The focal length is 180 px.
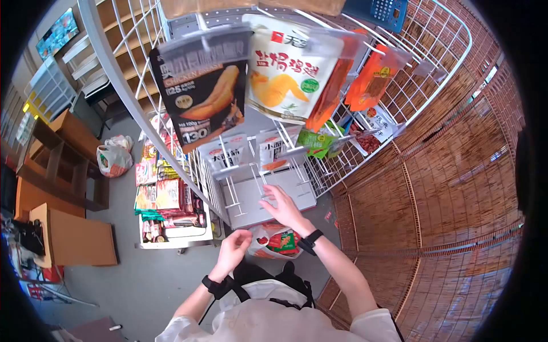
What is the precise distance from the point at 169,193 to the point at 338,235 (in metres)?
1.441

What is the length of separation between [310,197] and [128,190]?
2.062m

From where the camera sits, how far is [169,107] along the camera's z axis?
236mm

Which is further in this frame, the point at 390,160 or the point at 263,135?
the point at 390,160

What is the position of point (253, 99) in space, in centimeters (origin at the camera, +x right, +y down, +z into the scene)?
(-2.0, -16.2, 37.3)

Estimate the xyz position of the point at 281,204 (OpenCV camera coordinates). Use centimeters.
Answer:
(4.9, 8.8, 46.1)

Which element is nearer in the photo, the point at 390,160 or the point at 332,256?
the point at 332,256

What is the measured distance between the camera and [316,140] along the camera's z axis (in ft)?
1.780

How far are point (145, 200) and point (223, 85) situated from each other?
2.205ft

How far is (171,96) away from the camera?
0.221 m

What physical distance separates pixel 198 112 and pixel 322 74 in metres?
0.225

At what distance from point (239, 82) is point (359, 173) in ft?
3.603

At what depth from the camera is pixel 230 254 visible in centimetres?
40.6

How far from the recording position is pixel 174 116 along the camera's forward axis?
263mm

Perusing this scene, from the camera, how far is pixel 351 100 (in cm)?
39.4

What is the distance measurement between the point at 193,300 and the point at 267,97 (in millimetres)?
530

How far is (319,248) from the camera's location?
0.397 meters

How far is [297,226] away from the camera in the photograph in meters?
0.440

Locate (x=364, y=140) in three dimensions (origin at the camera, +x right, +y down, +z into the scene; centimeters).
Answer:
(44.7, -13.4, 67.1)

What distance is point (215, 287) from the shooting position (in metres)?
0.371
